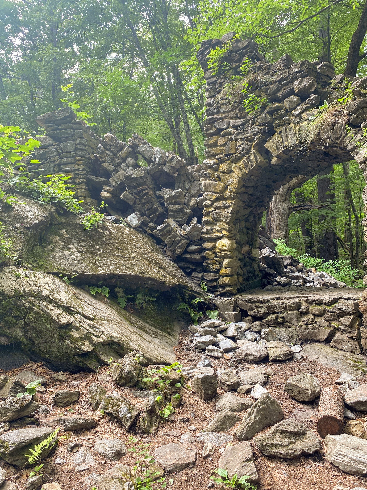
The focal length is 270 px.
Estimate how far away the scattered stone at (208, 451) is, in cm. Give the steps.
Edge pixels: (207, 442), (207, 457)
Physical size ~ 12.6 cm
Apparent size = 457 - 442 = 15 px
Depth = focal length * physical size / apparent size = 270 * 12.6 / 15 = 226.8 cm
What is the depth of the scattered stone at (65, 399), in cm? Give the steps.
Edge pixels: (52, 399), (78, 398)
Physical size ~ 25.5 cm
Apparent size = sqrt((78 - 52)**2 + (399 - 398)**2) = 26 px
Depth = focal length * physical size / apparent size = 270 * 25.5 / 26 = 264.8 cm
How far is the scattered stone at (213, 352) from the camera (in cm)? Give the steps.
Edge pixels: (205, 348), (223, 354)
Physical size ~ 30.6 cm
Apparent size = sqrt((223 - 205)**2 + (354 - 348)**2) = 19 px
Depth = focal length * physical size / apparent size = 270 * 30.6 / 19 = 434.8 cm
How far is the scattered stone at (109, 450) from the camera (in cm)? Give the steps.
Edge pixels: (93, 449), (125, 449)
Physical size ~ 25.4 cm
Apparent size = 125 - 93 = 32 px
Depth = focal length * physical size / apparent size = 270 * 25.4 / 32 = 214.3 cm
